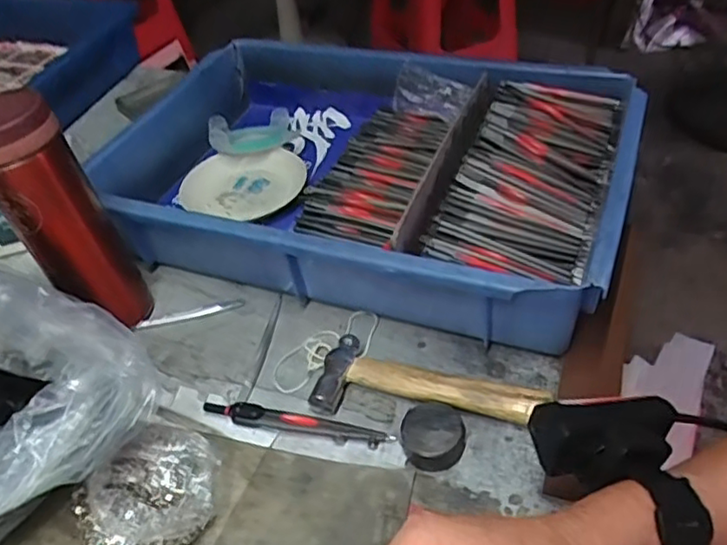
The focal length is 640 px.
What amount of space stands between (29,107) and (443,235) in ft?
0.958

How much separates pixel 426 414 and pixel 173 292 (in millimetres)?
253

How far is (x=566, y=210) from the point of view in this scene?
0.498m

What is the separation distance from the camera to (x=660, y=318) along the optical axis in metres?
1.284

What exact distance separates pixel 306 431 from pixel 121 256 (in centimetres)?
20.6

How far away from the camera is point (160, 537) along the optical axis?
0.366 meters

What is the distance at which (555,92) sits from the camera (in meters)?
0.591

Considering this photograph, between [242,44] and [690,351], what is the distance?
2.175 feet

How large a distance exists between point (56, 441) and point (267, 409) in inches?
5.69

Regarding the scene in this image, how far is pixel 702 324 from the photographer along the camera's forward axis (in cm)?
127.8

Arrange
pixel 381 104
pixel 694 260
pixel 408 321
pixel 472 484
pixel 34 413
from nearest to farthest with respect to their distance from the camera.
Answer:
1. pixel 34 413
2. pixel 472 484
3. pixel 408 321
4. pixel 381 104
5. pixel 694 260

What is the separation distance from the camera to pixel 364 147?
61.4 centimetres

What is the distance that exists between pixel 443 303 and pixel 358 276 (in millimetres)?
63

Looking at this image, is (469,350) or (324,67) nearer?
(469,350)

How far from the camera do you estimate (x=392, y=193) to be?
0.577m

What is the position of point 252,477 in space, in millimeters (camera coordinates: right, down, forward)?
(-71, 131, 408)

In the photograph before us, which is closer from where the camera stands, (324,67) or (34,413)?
(34,413)

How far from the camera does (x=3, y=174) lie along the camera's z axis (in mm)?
411

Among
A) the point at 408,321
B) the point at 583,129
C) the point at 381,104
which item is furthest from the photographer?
the point at 381,104

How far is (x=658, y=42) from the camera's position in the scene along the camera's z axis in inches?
88.68

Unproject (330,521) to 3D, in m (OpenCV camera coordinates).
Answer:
(-0.020, 0.148, 0.381)

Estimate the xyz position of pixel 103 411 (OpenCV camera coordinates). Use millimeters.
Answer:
(-141, 75, 346)

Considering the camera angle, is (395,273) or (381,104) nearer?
(395,273)
